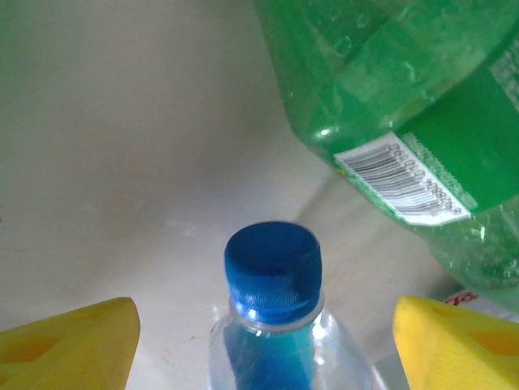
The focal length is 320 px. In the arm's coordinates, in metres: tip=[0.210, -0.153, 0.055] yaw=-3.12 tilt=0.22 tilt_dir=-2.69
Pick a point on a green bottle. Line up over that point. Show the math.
Green bottle: at (399, 88)
Going straight down, the gripper lands at: (265, 313)
Gap right in the image ≈ 0.024 m
Gap up in the image ≈ 0.062 m
Image right, in the arm's axes = (cos(yaw), sin(yaw)) = (cos(-3.12), sin(-3.12)) = (-1.000, -0.022)
Image up, in the arm's axes = (-sin(yaw), cos(yaw)) = (0.022, -1.000)
Move = gap right × image right + gap up × image up = 0.024 × (-1.000, -0.022) + 0.062 × (0.022, -1.000) = (-0.023, -0.063) m
Goal = tip + move = (0.210, -0.153) + (-0.023, -0.063) = (0.187, -0.216) m
Length of the move = √((-0.023)² + (-0.063)²) = 0.067 m
Lined up to begin with (within 0.02 m)? 0.067 ≥ 0.02, so no
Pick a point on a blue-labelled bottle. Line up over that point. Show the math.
Blue-labelled bottle: at (280, 263)
Going straight down, the gripper lands at: (265, 313)
Gap right in the image ≈ 0.004 m
Gap up in the image ≈ 0.016 m
Image right, in the arm's axes = (cos(yaw), sin(yaw)) = (cos(-3.12), sin(-3.12)) = (-1.000, -0.022)
Image up, in the arm's axes = (-sin(yaw), cos(yaw)) = (0.022, -1.000)
Move = gap right × image right + gap up × image up = 0.004 × (-1.000, -0.022) + 0.016 × (0.022, -1.000) = (-0.004, -0.016) m
Goal = tip + move = (0.210, -0.153) + (-0.004, -0.016) = (0.206, -0.169) m
Length of the move = √((-0.004)² + (-0.016)²) = 0.016 m
Lined up to begin with (within 0.02 m)? 0.016 < 0.02, so yes
